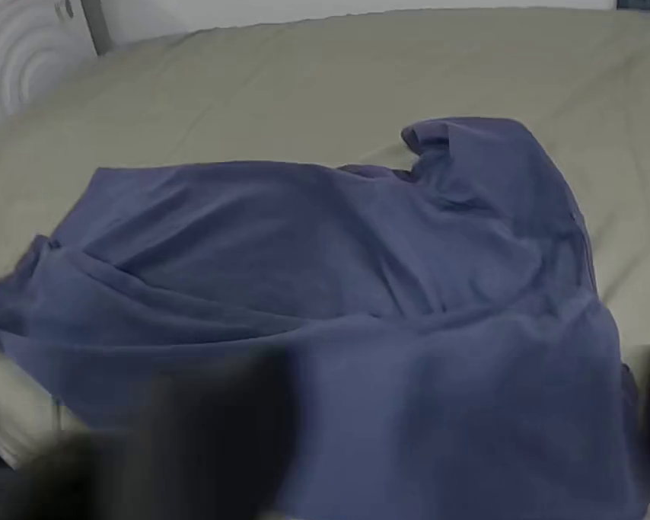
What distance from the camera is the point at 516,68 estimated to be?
1.875ft

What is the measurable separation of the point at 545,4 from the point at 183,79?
94.3 cm

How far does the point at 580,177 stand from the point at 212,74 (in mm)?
741

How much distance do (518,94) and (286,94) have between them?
0.365m

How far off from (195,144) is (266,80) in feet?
0.713

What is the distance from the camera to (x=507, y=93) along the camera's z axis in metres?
0.519

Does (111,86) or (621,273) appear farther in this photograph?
(111,86)

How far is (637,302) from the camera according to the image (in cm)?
26.6

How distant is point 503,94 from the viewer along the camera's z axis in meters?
0.517

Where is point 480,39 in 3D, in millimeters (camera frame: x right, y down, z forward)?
(282, -419, 706)

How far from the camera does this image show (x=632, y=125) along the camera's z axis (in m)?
0.398

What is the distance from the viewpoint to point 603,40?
0.588 meters

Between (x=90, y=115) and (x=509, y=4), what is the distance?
1.084 m

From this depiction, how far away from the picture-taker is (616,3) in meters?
0.812

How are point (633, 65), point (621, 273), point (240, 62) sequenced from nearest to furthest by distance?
point (621, 273)
point (633, 65)
point (240, 62)

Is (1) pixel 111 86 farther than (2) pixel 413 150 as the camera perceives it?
Yes

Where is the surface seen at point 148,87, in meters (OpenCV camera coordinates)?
(-0.413, -0.347, 0.880)

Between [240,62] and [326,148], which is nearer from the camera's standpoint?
[326,148]

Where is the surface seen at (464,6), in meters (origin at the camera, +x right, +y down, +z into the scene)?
(0.353, -0.691, 0.992)

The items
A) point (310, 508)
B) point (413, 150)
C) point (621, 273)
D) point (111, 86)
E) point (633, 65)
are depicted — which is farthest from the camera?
point (111, 86)

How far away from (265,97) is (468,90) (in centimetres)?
33.0

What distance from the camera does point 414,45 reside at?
28.88 inches

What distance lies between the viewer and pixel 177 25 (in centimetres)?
137.9
